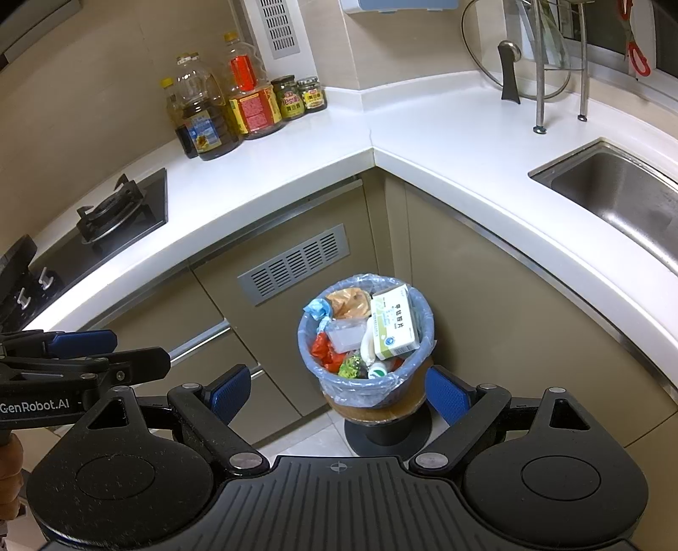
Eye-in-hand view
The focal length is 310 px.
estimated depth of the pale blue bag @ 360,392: 0.498 metres
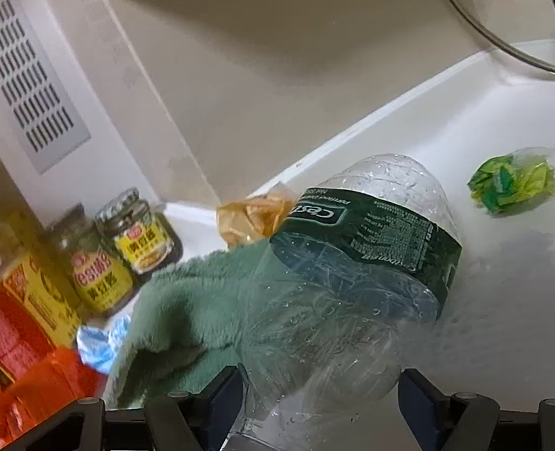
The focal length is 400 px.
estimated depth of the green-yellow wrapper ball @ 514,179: 0.227 metres
